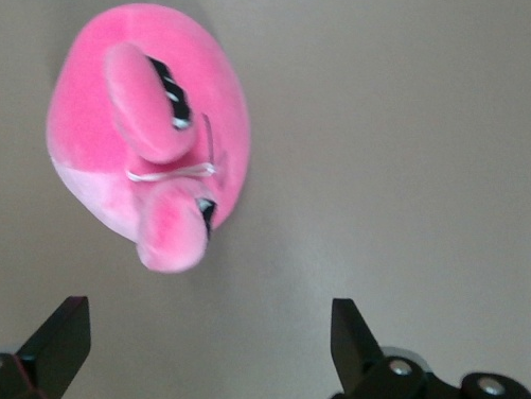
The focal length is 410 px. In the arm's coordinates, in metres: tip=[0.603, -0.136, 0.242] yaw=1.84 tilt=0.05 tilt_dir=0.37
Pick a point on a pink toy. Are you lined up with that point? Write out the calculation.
Pink toy: at (147, 133)
Spot straight below the gripper: (225, 199)
Offset right in the picture ≈ -0.032 m
Offset up in the picture ≈ 0.075 m
Picture right, in the arm's axes = (cos(yaw), sin(yaw)) = (cos(1.84), sin(1.84)) = (-0.266, 0.964)
Picture up, in the arm's axes = (-sin(yaw), cos(yaw)) = (-0.964, -0.266)
Move = offset right × picture right + offset up × picture up = -0.032 × (-0.266, 0.964) + 0.075 × (-0.964, -0.266) = (-0.064, -0.051) m
New position = tip + move = (0.603, -0.136) + (-0.064, -0.051) = (0.539, -0.187) m
Length of the move = √((-0.064)² + (-0.051)²) = 0.082 m
Lined up (within 0.02 m)? 0.082 ≥ 0.02, so no
